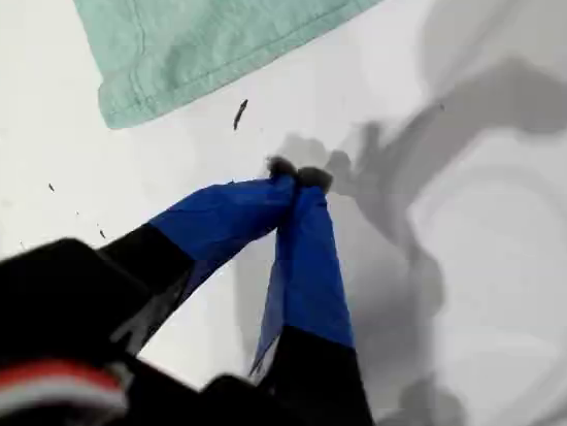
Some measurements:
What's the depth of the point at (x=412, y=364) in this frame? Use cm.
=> 16.7
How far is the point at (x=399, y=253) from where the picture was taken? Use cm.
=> 16.2
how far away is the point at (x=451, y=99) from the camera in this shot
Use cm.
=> 14.5
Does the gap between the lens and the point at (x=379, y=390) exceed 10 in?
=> No.
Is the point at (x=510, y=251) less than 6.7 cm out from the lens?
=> No.
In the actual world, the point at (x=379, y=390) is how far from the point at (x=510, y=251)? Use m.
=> 0.068
